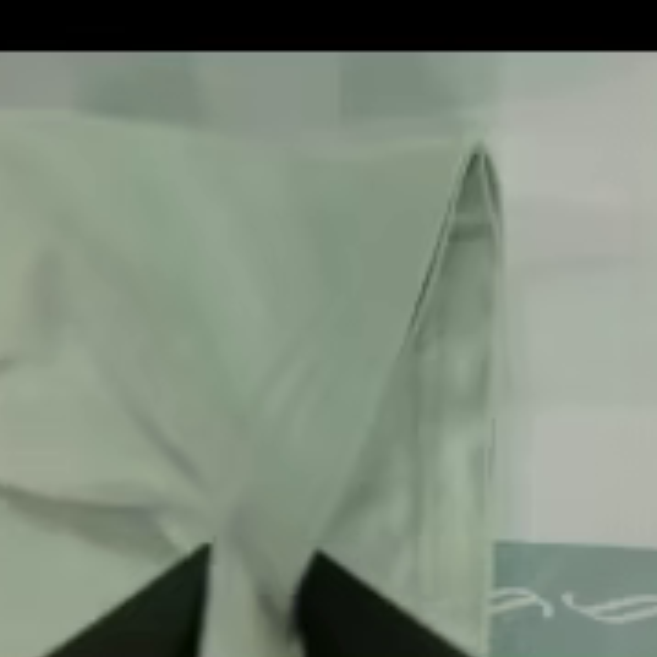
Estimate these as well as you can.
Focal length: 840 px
Work out how far the surface at (519, 541) is from the camera's viewpoint.
=> 239 millimeters
Based on this photo, what's the distance between the surface at (523, 262) and the surface at (453, 570)?
=> 87 millimeters
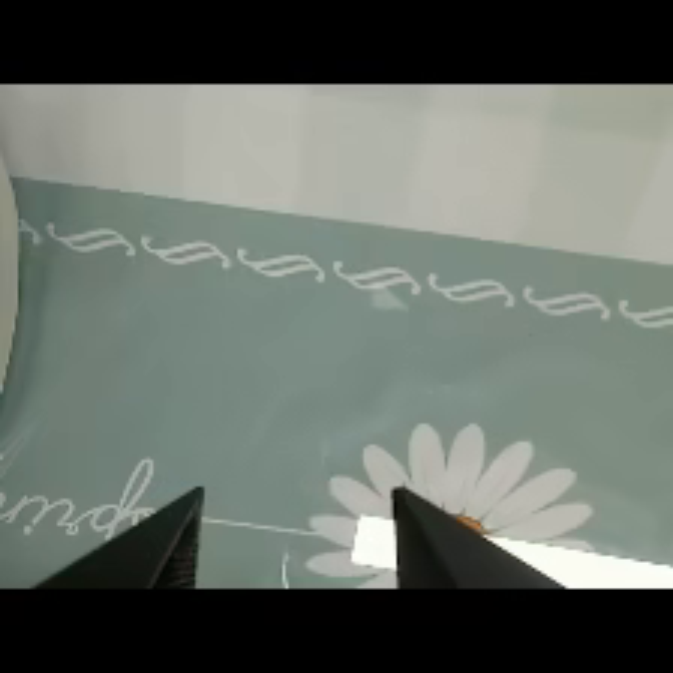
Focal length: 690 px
Work out how far the surface at (659, 347) is from the camera's viewpoint.
=> 260 millimeters
Based on this photo, what's the distance between the surface at (659, 347) and the surface at (73, 256)?
=> 224 millimeters
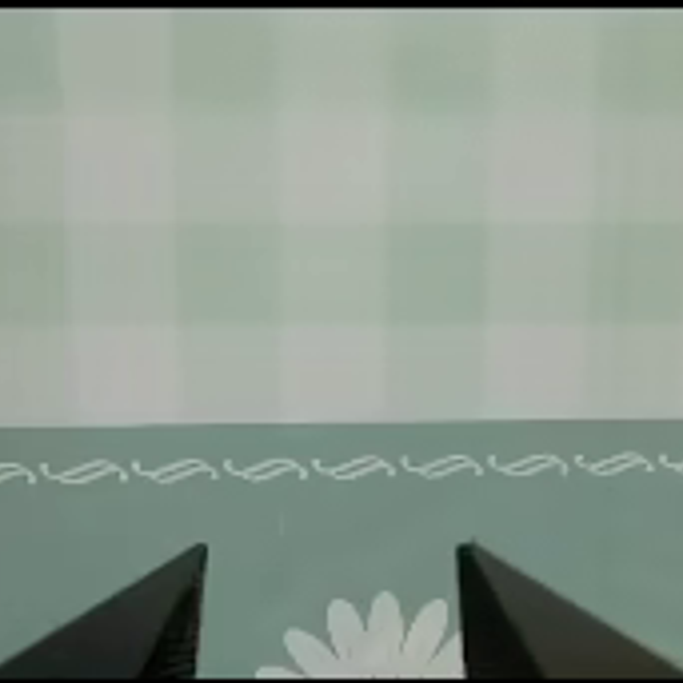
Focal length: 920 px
Work out how far the surface at (137, 257) is from the camera's viewpoint.
=> 352 millimeters
Based on this photo, what's the distance between the surface at (345, 421) and the surface at (409, 585)?
=> 73 millimeters
